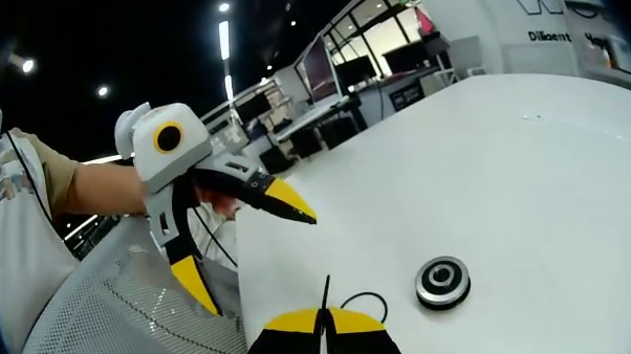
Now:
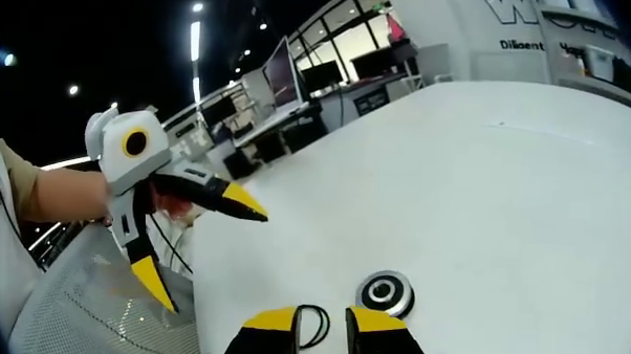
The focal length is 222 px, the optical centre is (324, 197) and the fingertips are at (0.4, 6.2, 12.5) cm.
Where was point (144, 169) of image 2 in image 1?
[181, 164]
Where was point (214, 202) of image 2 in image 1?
[257, 200]
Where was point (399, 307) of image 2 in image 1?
[456, 293]
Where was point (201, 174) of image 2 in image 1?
[243, 168]
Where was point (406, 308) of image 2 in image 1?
[461, 294]
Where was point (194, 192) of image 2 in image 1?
[236, 188]
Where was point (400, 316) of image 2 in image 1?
[458, 302]
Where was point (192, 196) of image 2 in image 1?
[235, 192]
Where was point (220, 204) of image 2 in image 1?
[264, 203]
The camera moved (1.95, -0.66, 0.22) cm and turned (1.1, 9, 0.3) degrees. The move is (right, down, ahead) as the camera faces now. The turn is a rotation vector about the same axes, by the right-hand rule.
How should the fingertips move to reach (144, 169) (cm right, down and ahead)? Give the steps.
Match in image 1: (181, 164)
Lens distortion: too large to triangulate
Depth ≈ 16.0 cm
Right of the camera ≈ -17.3 cm
Down from the camera ≈ -2.7 cm
Offset = (right, down, depth) − fingertips = (-17.3, -2.7, 16.0) − (0.4, 6.2, 12.5) = (-17.7, -8.9, 3.5) cm
Would closing now pinch that exact spot? no
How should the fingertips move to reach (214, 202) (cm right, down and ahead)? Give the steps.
Match in image 1: (257, 200)
Lens distortion: too large to triangulate
Depth ≈ 18.9 cm
Right of the camera ≈ -10.2 cm
Down from the camera ≈ 0.5 cm
Offset = (right, down, depth) − fingertips = (-10.2, 0.5, 18.9) − (0.4, 6.2, 12.5) = (-10.6, -5.7, 6.4) cm
Would closing now pinch that exact spot? no
